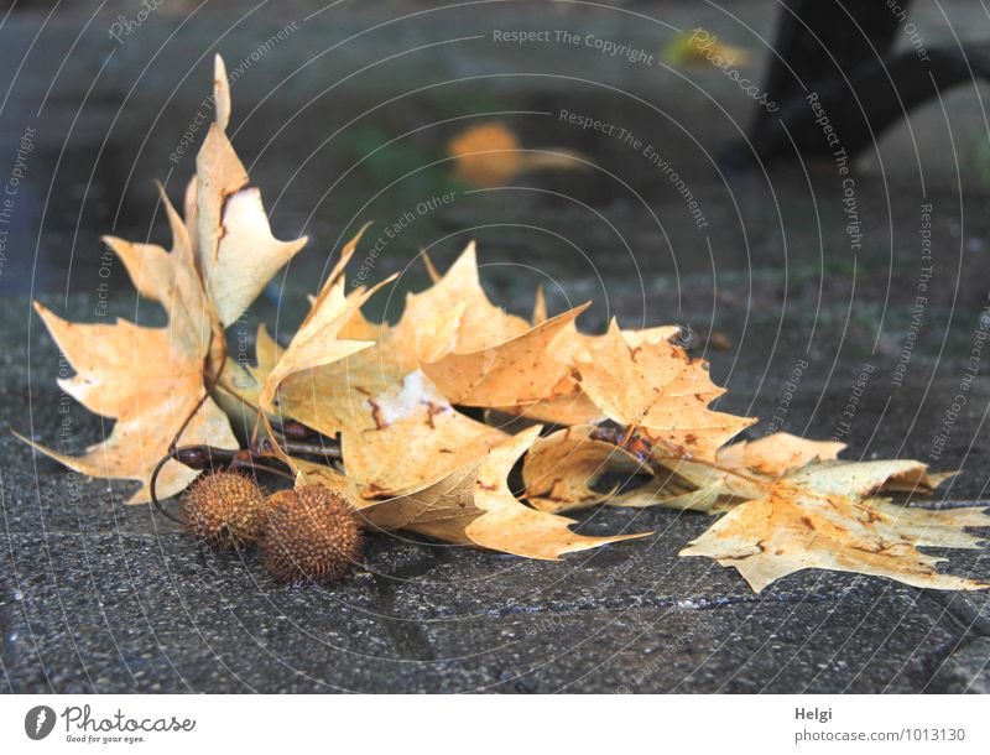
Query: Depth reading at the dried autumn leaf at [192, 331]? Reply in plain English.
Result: I'd say 21.8 in.
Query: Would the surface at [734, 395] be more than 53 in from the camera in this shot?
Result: No.
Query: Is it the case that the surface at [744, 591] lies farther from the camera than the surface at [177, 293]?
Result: No.
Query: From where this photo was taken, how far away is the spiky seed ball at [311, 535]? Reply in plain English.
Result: The spiky seed ball at [311, 535] sits about 18.7 in away.
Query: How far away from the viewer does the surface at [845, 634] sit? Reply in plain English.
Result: About 18.1 in from the camera.
